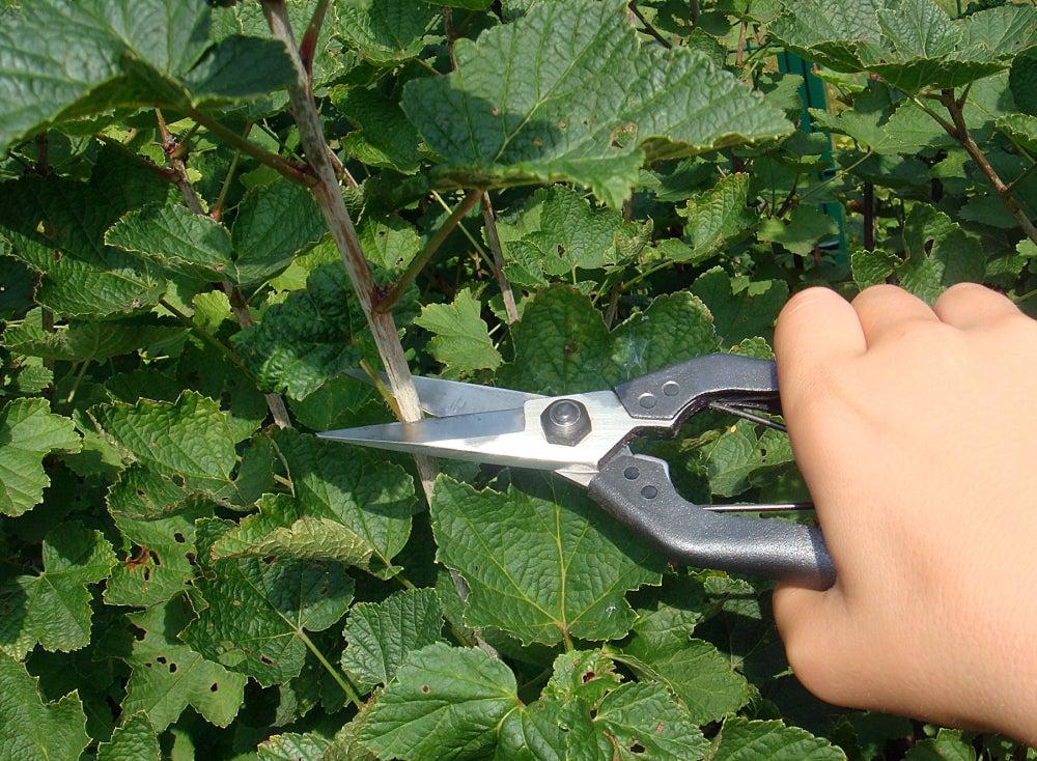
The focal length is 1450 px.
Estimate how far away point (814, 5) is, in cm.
44.5
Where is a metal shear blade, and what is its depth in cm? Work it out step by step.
Location: (508, 437)
Endpoints: (321, 437), (667, 424)
Size in the image = √((667 − 321)² + (437 − 424)²) = 346 px
Real size ≈ 8.5 cm
Depth = focal length × real size / size in the image = 1450 × 8.5 / 346 = 35.6 cm
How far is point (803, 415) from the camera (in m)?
0.33
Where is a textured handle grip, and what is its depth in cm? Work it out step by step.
Location: (709, 530)
Endpoints: (591, 482), (834, 578)
Size in the image = √((834 − 591)² + (578 − 482)²) = 261 px
Real size ≈ 6.2 cm
Depth = focal length × real size / size in the image = 1450 × 6.2 / 261 = 34.4 cm
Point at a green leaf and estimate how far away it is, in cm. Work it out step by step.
Location: (539, 565)
Endpoints: (431, 515), (657, 582)
Size in the image = √((657 − 431)² + (582 − 515)²) = 236 px
Real size ≈ 6.1 cm
Depth = focal length × real size / size in the image = 1450 × 6.1 / 236 = 37.5 cm
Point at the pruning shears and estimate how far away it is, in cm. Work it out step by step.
Location: (610, 457)
Endpoints: (328, 432), (817, 532)
Size in the image = √((817 − 328)² + (532 − 432)²) = 499 px
Real size ≈ 12.3 cm
Depth = focal length × real size / size in the image = 1450 × 12.3 / 499 = 35.7 cm
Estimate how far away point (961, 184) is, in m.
0.51
